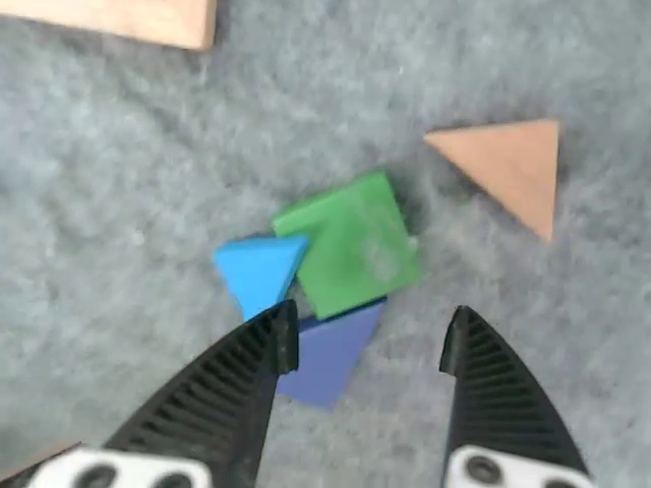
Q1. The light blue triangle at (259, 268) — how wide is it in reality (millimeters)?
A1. 20 mm

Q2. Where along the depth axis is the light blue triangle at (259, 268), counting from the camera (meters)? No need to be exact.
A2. 0.14 m

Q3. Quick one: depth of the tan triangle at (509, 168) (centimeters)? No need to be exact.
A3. 13 cm

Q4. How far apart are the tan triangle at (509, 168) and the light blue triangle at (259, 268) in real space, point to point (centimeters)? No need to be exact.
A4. 8 cm

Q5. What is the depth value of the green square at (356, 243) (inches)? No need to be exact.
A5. 5 in

